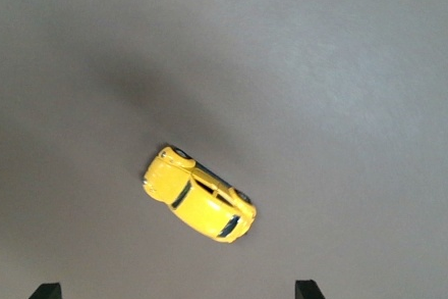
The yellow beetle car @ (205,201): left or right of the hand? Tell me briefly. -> Confirmed: right.
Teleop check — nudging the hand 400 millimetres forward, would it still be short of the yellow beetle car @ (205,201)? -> No
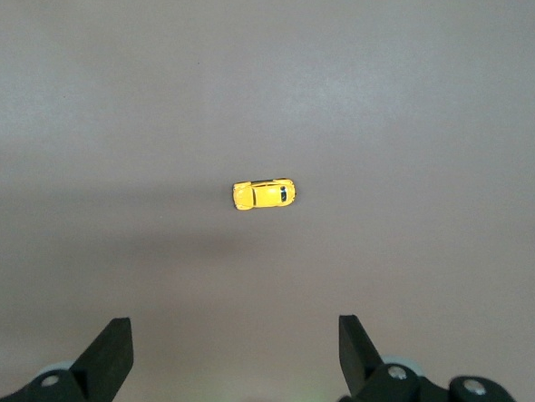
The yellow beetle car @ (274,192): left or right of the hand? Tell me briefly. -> Confirmed: right.
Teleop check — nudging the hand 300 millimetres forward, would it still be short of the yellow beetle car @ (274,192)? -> Yes
